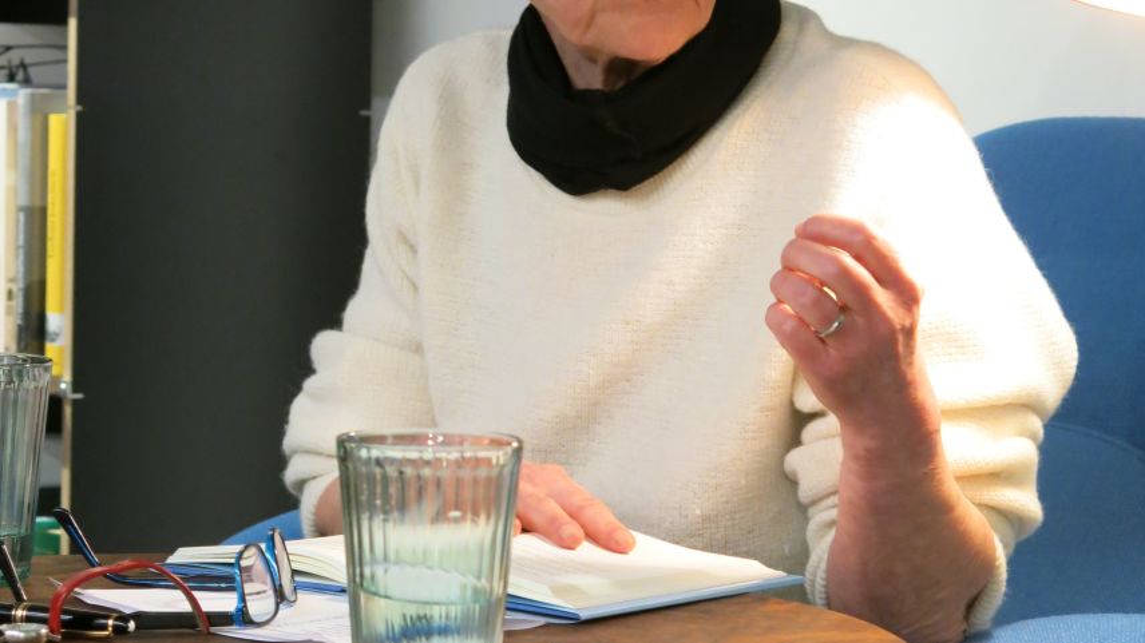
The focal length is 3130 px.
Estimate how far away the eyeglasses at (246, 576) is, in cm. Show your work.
Endpoints: (55, 510), (297, 597)
True span ≈ 15.0 cm
Span in pixels = √((297 − 55)² + (597 − 510)²) = 257 px
Depth = focal length × true span ÷ span in pixels = 3130 × 15.0 ÷ 257 = 182.7 cm
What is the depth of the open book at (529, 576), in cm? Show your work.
Endpoints: (166, 561), (762, 564)
True span ≈ 36.4 cm
Span in pixels = √((762 − 166)² + (564 − 561)²) = 596 px
Depth = focal length × true span ÷ span in pixels = 3130 × 36.4 ÷ 596 = 191.2 cm
